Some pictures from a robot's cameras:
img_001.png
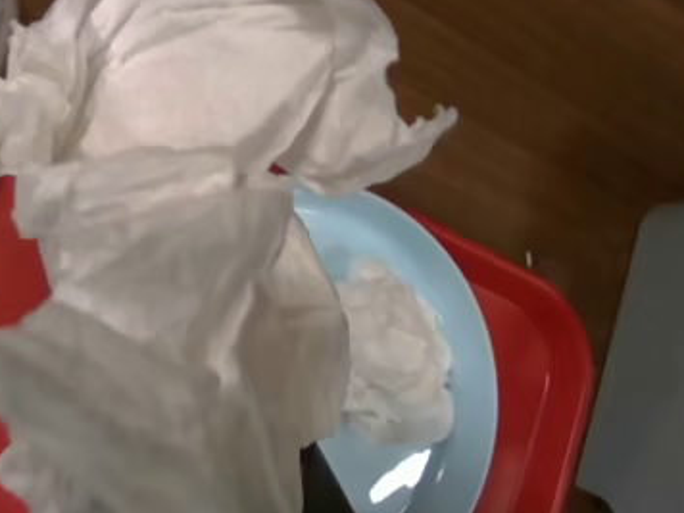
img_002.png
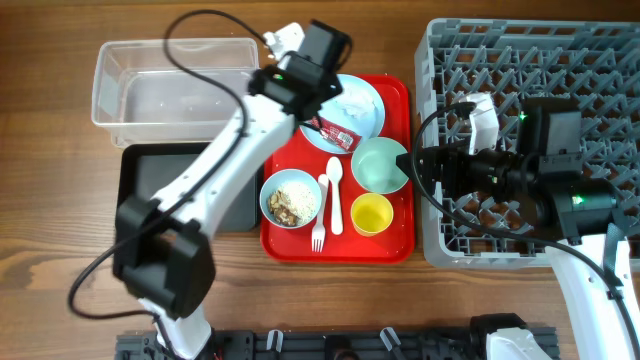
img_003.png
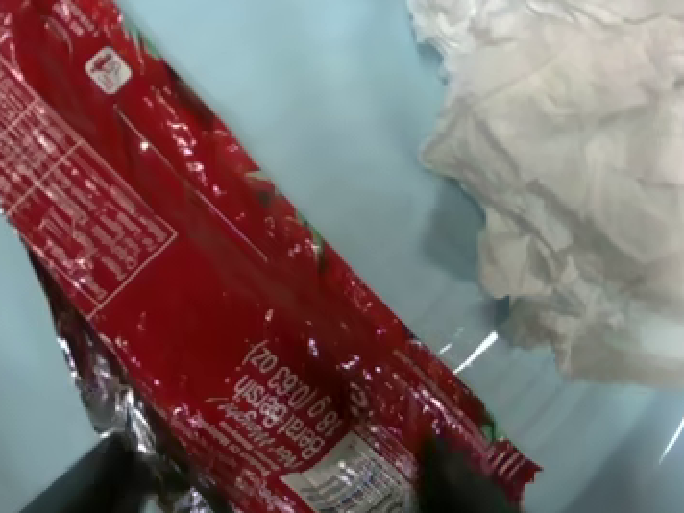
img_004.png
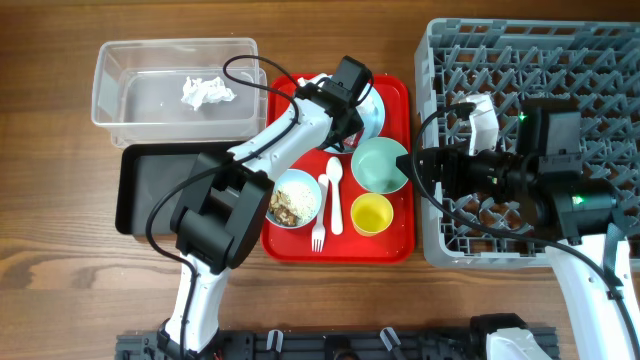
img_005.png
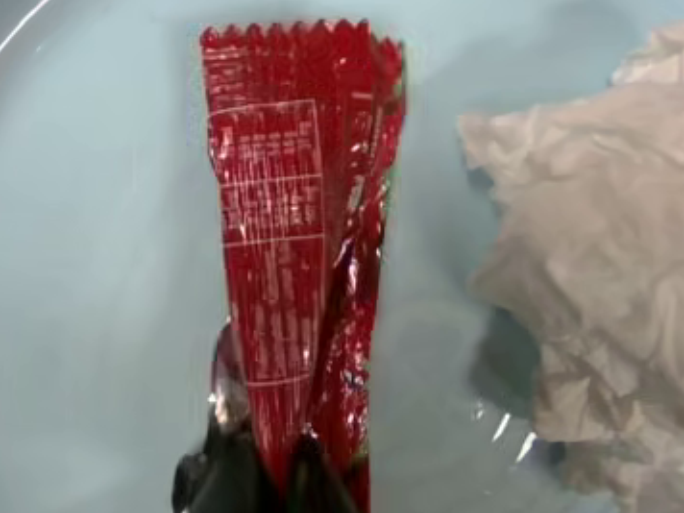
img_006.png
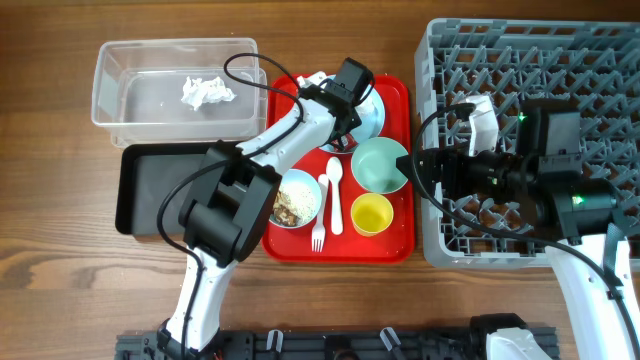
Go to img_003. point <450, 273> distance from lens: 12.4 cm
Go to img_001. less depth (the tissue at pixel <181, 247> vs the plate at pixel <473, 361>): The tissue
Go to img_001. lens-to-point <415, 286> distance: 29.2 cm
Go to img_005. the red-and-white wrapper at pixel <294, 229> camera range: 8.5 cm
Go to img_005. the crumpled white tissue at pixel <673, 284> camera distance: 8.6 cm
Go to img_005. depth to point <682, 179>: 8.4 cm
